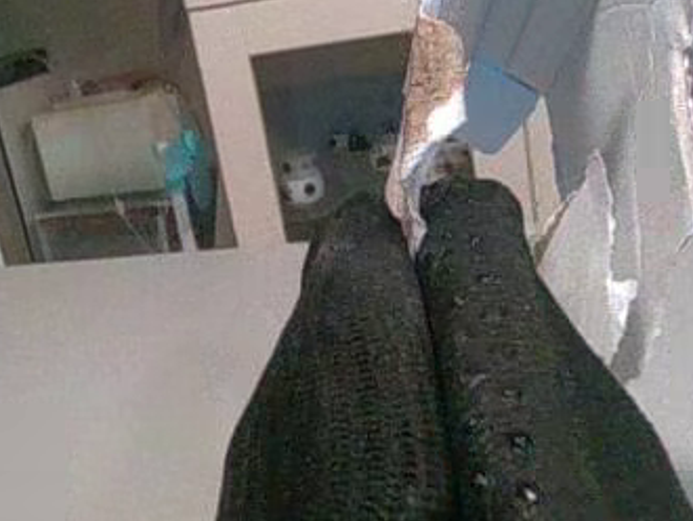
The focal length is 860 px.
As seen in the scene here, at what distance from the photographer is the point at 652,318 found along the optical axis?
0.395 feet

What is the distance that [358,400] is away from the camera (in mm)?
65

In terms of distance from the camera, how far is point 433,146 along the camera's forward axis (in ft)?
0.307

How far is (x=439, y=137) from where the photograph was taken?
9.4 centimetres

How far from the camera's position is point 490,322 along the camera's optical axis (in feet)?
0.230

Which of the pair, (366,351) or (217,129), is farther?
(217,129)

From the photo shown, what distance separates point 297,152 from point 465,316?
0.978 meters

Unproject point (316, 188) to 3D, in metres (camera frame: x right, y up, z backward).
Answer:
(-0.038, 0.091, -1.057)

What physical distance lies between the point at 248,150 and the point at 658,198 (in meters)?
0.896

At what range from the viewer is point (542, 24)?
5.31 inches

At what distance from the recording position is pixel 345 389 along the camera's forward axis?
6.6cm

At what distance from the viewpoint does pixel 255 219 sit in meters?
1.020

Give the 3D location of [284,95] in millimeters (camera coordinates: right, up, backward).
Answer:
(-73, 195, -995)
